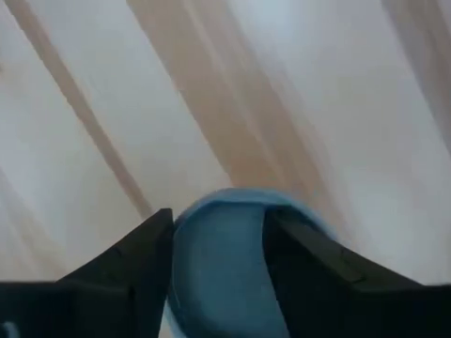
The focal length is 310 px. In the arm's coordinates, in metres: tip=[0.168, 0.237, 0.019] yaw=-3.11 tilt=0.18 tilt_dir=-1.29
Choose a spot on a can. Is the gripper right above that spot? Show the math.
Can: pixel (228, 253)
Spot straight below the gripper: (219, 223)
Offset right in the picture ≈ 0.004 m
Offset up in the picture ≈ -0.010 m
Picture right, in the arm's axes = (cos(yaw), sin(yaw)) = (cos(-3.11), sin(-3.11)) = (-1.000, -0.032)
Picture up, in the arm's axes = (-sin(yaw), cos(yaw)) = (0.032, -1.000)
Move = offset right × picture right + offset up × picture up = 0.004 × (-1.000, -0.032) + (-0.010) × (0.032, -1.000) = (-0.004, 0.010) m
Goal = tip + move = (0.168, 0.237) + (-0.004, 0.010) = (0.164, 0.247) m
Distance to move = √((-0.004)² + 0.010²) = 0.011 m
Lined up (within 0.02 m)? 0.011 < 0.02, so yes
